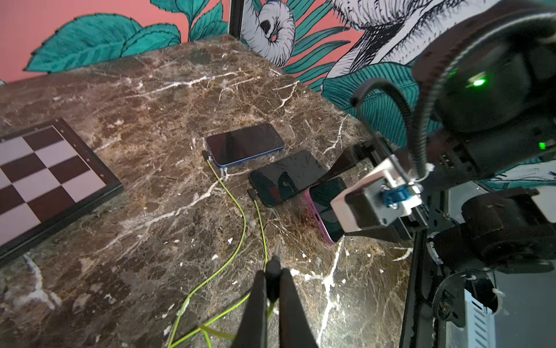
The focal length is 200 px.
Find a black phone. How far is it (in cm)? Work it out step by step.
Location: (279, 180)
Endpoints: (280, 159), (297, 193)
Size in pixels = sqrt((297 - 280)**2 + (193 - 159)**2) = 38 px
True size ~ 7.1 cm
Depth = focal length * true size / size in pixels = 200 * 7.1 / 38 = 37.4 cm
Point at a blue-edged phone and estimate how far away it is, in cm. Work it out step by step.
Location: (234, 146)
Endpoints: (210, 152), (280, 136)
Size in pixels = sqrt((280 - 210)**2 + (152 - 136)**2) = 72 px
True size ~ 14.5 cm
Depth = focal length * true size / size in pixels = 200 * 14.5 / 72 = 40.3 cm
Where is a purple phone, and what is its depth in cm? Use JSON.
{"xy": [321, 210], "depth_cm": 24.5}
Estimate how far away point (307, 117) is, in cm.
50.1
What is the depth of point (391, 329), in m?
0.267
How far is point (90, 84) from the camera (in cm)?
37.5
